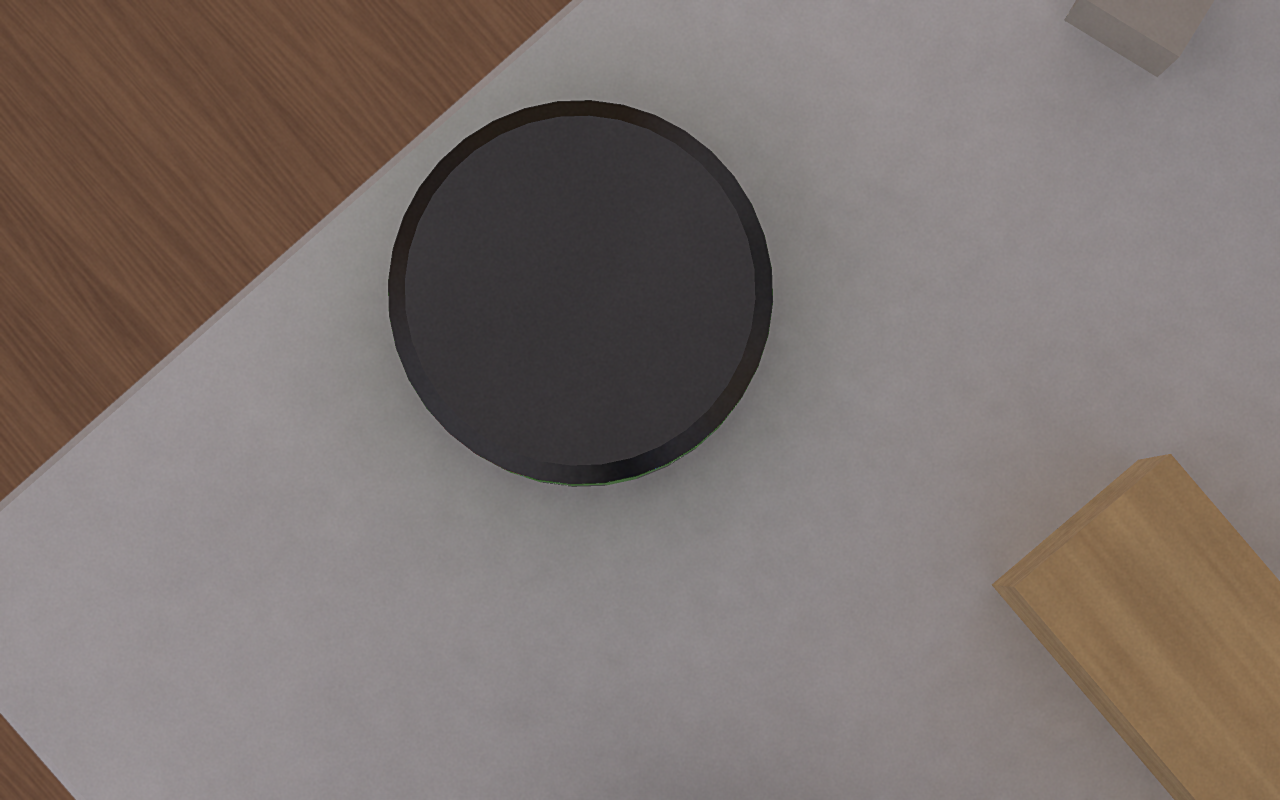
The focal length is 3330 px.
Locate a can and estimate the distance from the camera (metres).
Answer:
(580, 293), 0.731 metres

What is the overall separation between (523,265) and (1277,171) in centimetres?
17.7

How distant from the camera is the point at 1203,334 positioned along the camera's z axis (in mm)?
765

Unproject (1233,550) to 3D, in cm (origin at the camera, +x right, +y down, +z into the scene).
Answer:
(12.7, 3.2, 71.6)

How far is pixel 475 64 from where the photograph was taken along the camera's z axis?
1.58 m

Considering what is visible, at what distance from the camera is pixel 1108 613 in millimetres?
715

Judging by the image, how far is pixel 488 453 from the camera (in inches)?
28.80

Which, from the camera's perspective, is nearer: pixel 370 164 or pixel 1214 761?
pixel 1214 761

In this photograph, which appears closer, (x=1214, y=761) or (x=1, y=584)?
(x=1214, y=761)

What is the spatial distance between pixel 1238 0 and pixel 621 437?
178 mm

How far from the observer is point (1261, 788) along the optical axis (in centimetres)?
71.3

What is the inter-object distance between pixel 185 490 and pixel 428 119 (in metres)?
0.83

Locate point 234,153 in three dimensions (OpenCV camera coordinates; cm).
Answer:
(-19.2, -11.7, 157.6)

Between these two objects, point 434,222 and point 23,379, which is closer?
point 434,222

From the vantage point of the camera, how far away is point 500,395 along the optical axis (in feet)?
2.39

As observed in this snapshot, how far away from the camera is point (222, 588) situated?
0.76m

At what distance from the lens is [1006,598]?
2.475 ft

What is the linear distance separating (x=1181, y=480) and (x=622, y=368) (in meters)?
0.12
